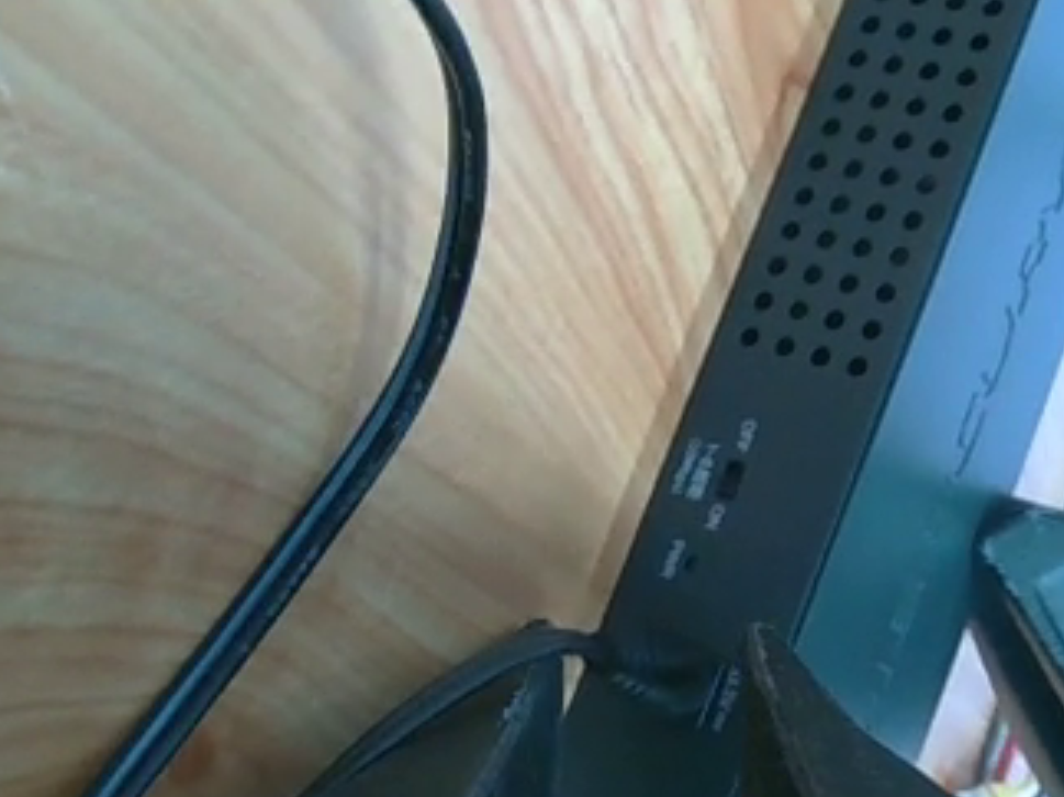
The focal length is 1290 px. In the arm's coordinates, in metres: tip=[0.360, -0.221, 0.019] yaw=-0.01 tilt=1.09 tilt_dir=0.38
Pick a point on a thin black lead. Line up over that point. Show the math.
Thin black lead: at (462, 192)
Spot straight below the gripper: (584, 649)
Error right in the image ~ -0.017 m
Error up in the image ~ 0.059 m
Image right, in the arm's axes = (cos(yaw), sin(yaw)) = (cos(-0.01), sin(-0.01)) = (1.000, -0.010)
Image up, in the arm's axes = (-sin(yaw), cos(yaw)) = (0.010, 1.000)
Move = error right * image right + error up * image up = -0.017 * (1.000, -0.010) + 0.059 * (0.010, 1.000) = (-0.016, 0.059) m
Goal = tip + move = (0.360, -0.221) + (-0.016, 0.059) = (0.344, -0.162) m
Length of the move = sqrt((-0.016)**2 + 0.059**2) = 0.061 m
Lined up before the move (within 0.02 m)? 0.061 >= 0.02, so no
